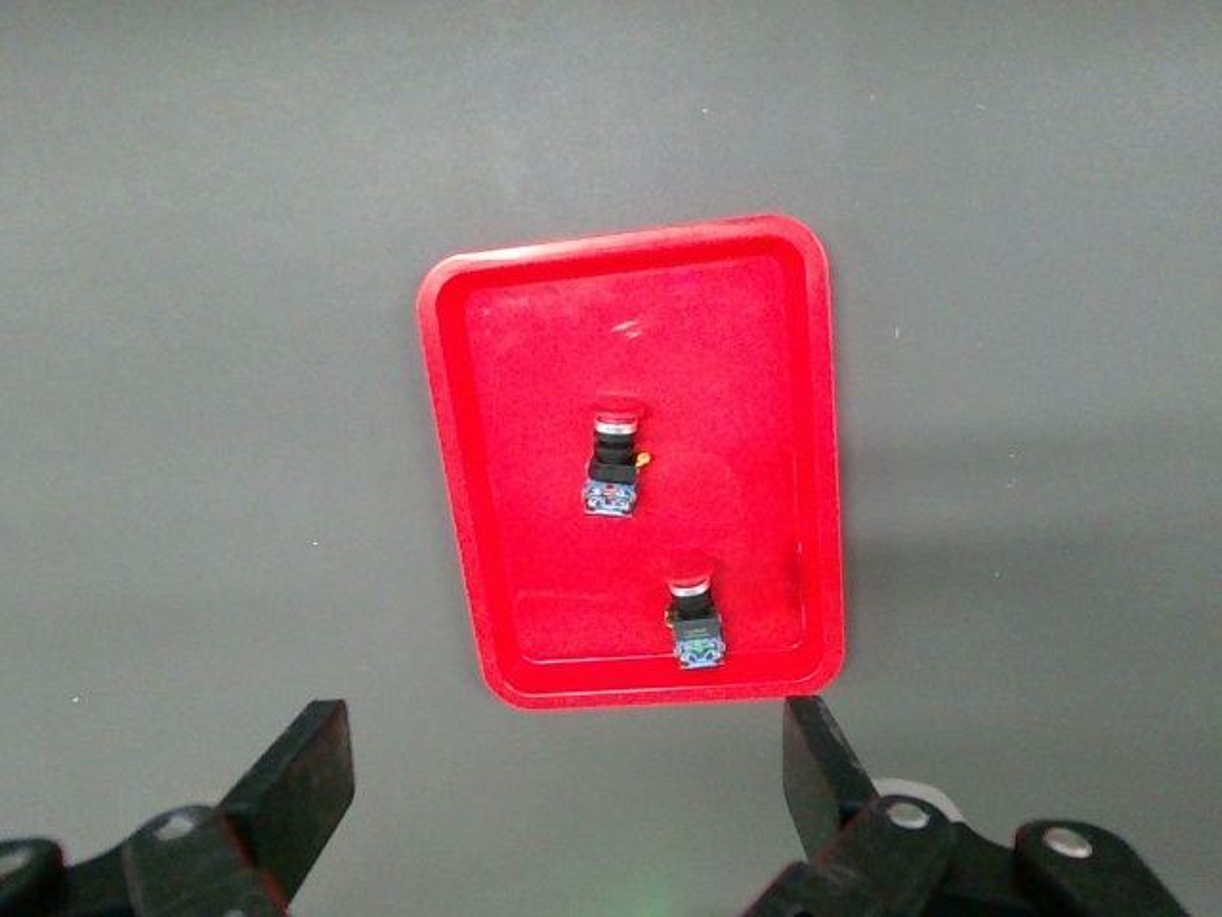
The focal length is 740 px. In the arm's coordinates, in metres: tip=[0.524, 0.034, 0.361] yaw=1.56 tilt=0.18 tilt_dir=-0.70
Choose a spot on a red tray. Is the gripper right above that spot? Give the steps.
Red tray: pixel (697, 325)
Where the gripper would land: (660, 438)
Offset right in the image ≈ 0.025 m
Offset up in the image ≈ 0.077 m
Image right, in the arm's axes = (cos(yaw), sin(yaw)) = (cos(1.56), sin(1.56)) = (0.011, 1.000)
Image up, in the arm's axes = (-sin(yaw), cos(yaw)) = (-1.000, 0.011)
Move = offset right × image right + offset up × image up = 0.025 × (0.011, 1.000) + 0.077 × (-1.000, 0.011) = (-0.077, 0.026) m
New position = tip + move = (0.524, 0.034) + (-0.077, 0.026) = (0.447, 0.060) m
Distance to move = √((-0.077)² + 0.026²) = 0.081 m
Lined up (within 0.02 m)? 0.081 ≥ 0.02, so no
